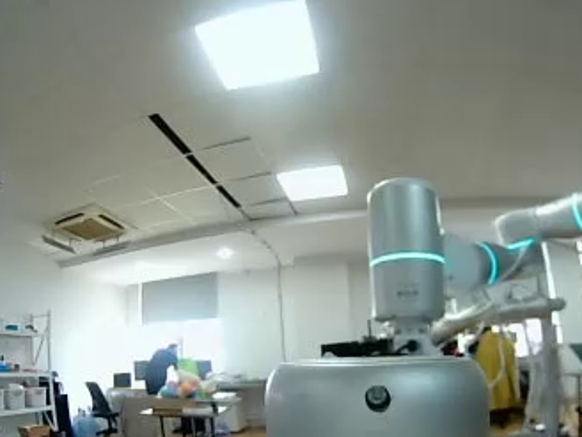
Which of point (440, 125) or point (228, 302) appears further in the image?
point (228, 302)

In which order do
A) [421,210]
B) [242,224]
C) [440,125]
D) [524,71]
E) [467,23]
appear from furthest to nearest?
[242,224], [440,125], [524,71], [467,23], [421,210]

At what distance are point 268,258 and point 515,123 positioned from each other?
3734 mm

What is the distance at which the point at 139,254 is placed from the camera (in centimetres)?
477.9

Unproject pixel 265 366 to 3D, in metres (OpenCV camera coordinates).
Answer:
(-0.414, 2.016, 4.946)

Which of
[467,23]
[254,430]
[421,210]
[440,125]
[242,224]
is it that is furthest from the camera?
[254,430]

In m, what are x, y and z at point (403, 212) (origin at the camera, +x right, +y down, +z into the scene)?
(0.143, -0.010, 0.468)

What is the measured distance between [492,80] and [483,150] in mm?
949

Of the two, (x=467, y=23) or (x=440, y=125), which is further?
(x=440, y=125)

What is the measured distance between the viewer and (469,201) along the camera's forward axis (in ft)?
12.84

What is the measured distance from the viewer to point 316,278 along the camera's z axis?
5.21 meters

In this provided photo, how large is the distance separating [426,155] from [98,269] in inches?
183.46

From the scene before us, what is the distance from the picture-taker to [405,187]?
0.48 m

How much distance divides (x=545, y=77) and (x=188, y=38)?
218.1 cm

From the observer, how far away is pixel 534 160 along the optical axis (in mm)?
2985

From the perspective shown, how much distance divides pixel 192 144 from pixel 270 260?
2.81m

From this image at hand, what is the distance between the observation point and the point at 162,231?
4.59 m

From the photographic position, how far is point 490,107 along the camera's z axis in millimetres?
2399

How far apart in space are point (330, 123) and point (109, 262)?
3779mm

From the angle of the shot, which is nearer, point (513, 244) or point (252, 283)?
point (513, 244)

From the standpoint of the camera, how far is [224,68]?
206.9cm

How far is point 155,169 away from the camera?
3.15 meters

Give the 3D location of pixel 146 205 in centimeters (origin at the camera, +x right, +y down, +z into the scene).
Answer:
(-153.5, -20.8, 379.5)
